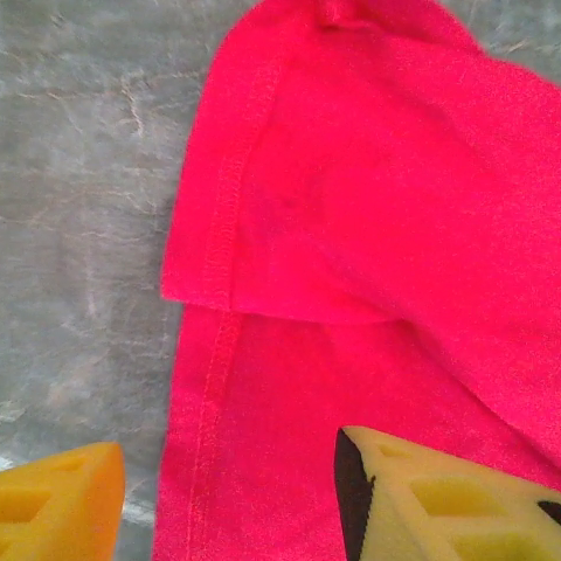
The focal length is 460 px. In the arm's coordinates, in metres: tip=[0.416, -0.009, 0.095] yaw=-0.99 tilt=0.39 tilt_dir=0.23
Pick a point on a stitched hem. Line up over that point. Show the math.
Stitched hem: at (223, 234)
Where the gripper would land: (201, 358)
Error right in the image ≈ 0.008 m
Error up in the image ≈ 0.045 m
Image right, in the arm's axes = (cos(yaw), sin(yaw)) = (cos(-0.99), sin(-0.99)) = (0.549, -0.836)
Image up, in the arm's axes = (-sin(yaw), cos(yaw)) = (0.836, 0.549)
Move = error right * image right + error up * image up = 0.008 * (0.549, -0.836) + 0.045 * (0.836, 0.549) = (0.042, 0.018) m
Goal = tip + move = (0.416, -0.009) + (0.042, 0.018) = (0.458, 0.009) m
Distance to move = sqrt(0.042^2 + 0.018^2) = 0.046 m
Already lined up (within 0.02 m)? 0.046 >= 0.02, so no
